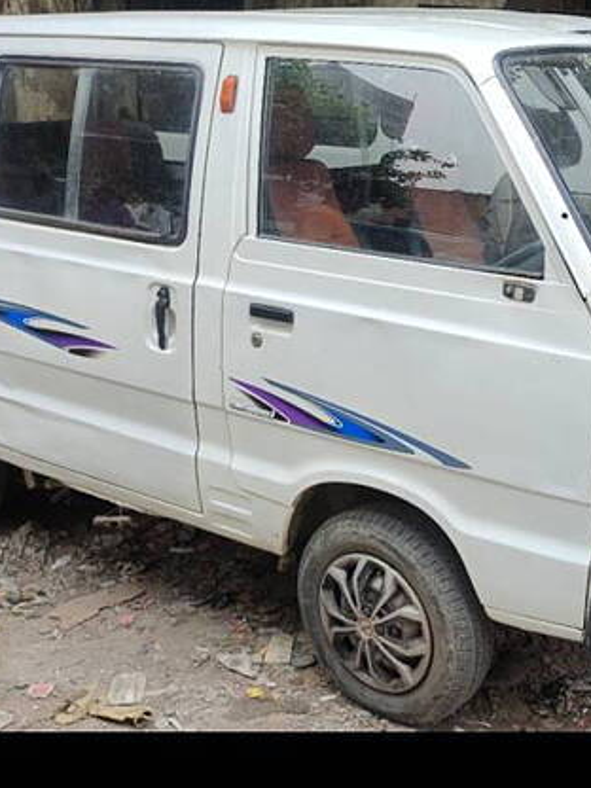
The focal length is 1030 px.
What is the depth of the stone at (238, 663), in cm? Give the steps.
Edge pixels: (216, 655), (259, 673)
Physical size ≈ 15.4 cm
Apparent size = sqrt((259 - 216)^2 + (673 - 655)^2) = 47 px
Depth = focal length * physical size / apparent size = 1030 * 15.4 / 47 = 337.5 cm
